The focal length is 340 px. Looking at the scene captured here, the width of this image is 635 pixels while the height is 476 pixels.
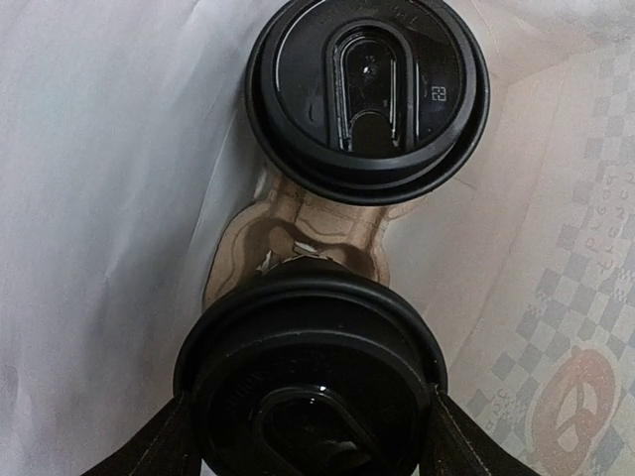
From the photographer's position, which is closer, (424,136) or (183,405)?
(183,405)

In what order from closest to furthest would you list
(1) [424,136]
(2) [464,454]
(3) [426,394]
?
(2) [464,454] → (3) [426,394] → (1) [424,136]

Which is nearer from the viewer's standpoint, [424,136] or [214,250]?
[424,136]

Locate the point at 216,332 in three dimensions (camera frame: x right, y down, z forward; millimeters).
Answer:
(-26, 26, 91)

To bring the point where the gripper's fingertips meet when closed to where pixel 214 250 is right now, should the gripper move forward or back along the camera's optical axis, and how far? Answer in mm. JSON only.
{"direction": "forward", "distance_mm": 130}

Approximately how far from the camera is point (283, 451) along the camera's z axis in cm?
8.1

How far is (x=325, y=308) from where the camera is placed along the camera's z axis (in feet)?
0.280

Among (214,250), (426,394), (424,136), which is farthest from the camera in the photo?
(214,250)

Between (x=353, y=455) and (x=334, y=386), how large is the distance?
2.4 centimetres

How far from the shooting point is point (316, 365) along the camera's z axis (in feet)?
0.257

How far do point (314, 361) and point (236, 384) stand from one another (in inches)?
0.81

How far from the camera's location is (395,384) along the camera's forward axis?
3.09 inches

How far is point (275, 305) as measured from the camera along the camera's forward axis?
3.48 inches

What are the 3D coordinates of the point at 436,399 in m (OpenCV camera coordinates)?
(0.033, 0.042, 0.078)

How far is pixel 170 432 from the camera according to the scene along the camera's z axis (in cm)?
6.7

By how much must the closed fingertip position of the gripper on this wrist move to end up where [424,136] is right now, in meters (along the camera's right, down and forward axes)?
(0.045, -0.092, 0.031)

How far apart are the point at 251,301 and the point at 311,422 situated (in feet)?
0.120

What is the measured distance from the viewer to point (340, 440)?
8.1 centimetres

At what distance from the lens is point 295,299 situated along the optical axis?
0.090 m

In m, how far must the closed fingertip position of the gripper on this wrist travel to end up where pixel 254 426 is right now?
0.020

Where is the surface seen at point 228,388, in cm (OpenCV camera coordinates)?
(-2.0, 3.8, 7.9)

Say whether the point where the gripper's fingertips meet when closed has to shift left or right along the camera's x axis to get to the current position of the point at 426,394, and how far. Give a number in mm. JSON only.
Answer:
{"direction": "right", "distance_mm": 30}

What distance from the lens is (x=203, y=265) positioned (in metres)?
0.223

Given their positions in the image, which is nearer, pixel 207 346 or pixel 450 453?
pixel 450 453

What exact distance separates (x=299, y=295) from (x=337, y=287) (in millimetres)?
10

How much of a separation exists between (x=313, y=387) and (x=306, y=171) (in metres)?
0.088

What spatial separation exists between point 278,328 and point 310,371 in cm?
1.3
